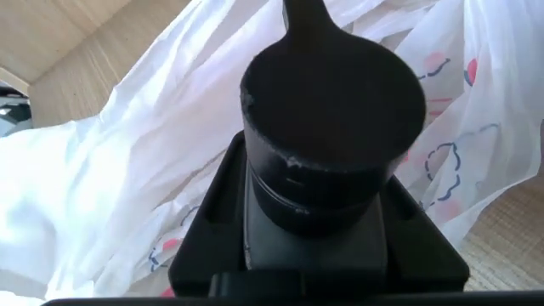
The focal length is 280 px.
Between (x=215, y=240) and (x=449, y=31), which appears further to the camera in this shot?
(x=449, y=31)

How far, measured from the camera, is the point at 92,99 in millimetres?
322

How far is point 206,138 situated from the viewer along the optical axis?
0.722 feet

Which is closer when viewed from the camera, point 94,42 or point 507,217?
point 507,217

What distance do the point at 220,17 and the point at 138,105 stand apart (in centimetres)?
8.5

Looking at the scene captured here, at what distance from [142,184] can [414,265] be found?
19.5 cm

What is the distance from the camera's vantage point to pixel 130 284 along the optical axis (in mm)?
192

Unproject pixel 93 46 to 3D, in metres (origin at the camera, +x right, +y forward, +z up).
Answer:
(-0.254, 0.392, 0.151)

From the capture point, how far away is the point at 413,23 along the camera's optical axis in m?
0.19

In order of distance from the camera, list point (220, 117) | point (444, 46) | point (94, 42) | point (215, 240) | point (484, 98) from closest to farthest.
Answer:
point (215, 240) → point (484, 98) → point (444, 46) → point (220, 117) → point (94, 42)

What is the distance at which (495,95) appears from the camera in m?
0.12

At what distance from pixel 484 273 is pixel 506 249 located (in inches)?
0.67

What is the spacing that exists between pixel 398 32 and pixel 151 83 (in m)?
0.18

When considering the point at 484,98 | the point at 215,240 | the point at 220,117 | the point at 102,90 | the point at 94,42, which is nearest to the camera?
the point at 215,240

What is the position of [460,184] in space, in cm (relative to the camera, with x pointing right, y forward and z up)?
(8.6, 12.4, -1.5)

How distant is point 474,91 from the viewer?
13.0 centimetres

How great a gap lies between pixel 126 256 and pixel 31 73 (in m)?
0.40

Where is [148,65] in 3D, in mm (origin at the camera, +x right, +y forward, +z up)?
(-86, 193, 61)

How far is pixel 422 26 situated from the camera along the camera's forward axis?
0.19 meters

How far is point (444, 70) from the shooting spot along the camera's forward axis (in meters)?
0.17

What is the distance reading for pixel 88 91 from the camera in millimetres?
334

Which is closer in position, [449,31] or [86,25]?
[449,31]

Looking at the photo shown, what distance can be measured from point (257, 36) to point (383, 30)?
0.09 metres
